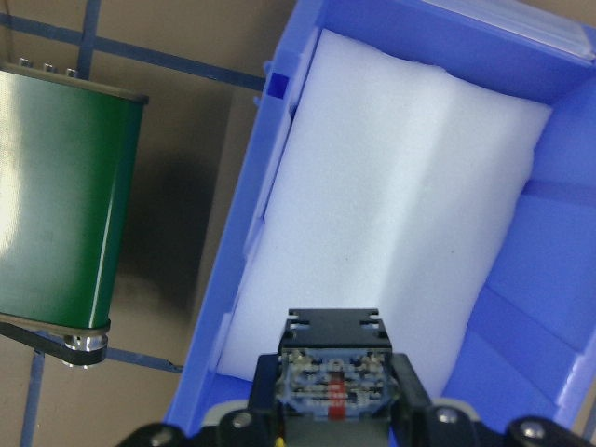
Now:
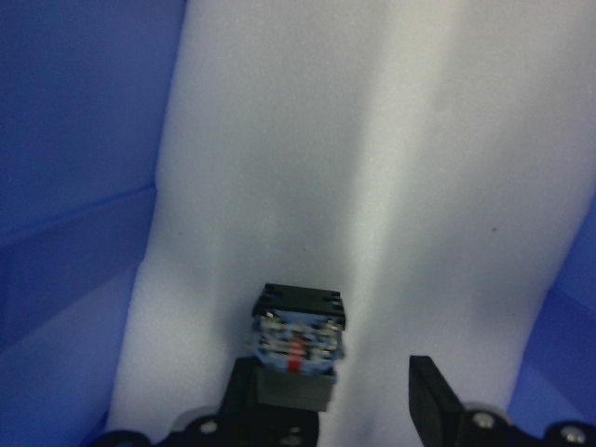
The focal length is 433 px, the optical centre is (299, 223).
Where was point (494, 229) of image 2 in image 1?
[452, 251]
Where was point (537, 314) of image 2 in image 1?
[475, 300]
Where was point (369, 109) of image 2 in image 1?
[387, 183]
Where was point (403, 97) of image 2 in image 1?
[406, 178]
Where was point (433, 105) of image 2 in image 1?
[422, 183]
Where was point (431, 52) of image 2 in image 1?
[422, 155]
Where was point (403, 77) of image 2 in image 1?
[406, 168]
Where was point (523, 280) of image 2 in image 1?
[468, 281]
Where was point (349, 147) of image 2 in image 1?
[375, 203]
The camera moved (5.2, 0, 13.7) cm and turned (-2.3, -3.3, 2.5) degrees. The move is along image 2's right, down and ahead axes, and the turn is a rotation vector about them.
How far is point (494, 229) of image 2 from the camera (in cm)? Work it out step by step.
In image 1: (452, 251)
Lens distortion: small
Corrected for the turn = (452, 251) rotated by (2.3, 3.3, -2.5) degrees = (481, 227)
Disparity in x = 481 - 494 = -13 px
Pixels from centre = 481 - 299 = 182 px
Depth = (focal length * move right - pixels from centre * move ahead) / disparity = (433 * 5.2 - 182 * 13.7) / (-13) = (2251.6 - 2493.4) / (-13) = -241.8 / (-13) = 18.6 cm
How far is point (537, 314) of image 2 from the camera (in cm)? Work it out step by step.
In image 1: (475, 300)
Lens distortion: small
Corrected for the turn = (475, 300) rotated by (2.3, 3.3, -2.5) degrees = (507, 276)
Disparity in y = 276 - 314 = -38 px
Pixels from centre = 276 - 223 = 53 px
Depth = (focal length * move down - pixels from centre * move ahead) / disparity = (433 * 0 - 53 * 13.7) / (-38) = (0 - 726.1) / (-38) = -726.1 / (-38) = 19.1 cm
